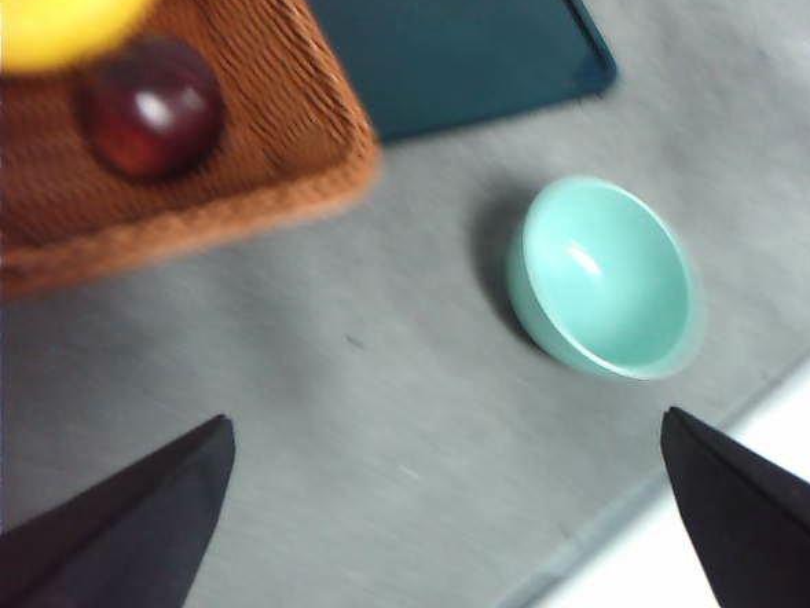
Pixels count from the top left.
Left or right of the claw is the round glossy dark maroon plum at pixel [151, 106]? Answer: left
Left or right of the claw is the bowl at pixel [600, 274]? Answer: right
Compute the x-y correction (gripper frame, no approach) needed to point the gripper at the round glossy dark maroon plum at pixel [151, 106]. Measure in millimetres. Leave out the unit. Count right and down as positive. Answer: -127, -46
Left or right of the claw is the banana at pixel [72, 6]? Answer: left
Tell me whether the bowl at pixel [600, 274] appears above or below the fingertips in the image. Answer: above
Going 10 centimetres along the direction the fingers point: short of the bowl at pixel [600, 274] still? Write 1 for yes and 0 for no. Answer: 1
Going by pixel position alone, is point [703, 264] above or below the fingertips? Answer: above
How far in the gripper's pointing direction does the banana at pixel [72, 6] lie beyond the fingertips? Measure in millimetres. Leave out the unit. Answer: 200
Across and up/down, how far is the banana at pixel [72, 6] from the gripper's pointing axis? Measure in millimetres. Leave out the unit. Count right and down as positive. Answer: -170, -87
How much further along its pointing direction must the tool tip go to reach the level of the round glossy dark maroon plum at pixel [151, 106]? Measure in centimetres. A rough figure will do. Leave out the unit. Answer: 17
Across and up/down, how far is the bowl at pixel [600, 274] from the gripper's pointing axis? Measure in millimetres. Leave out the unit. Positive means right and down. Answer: 101, 75
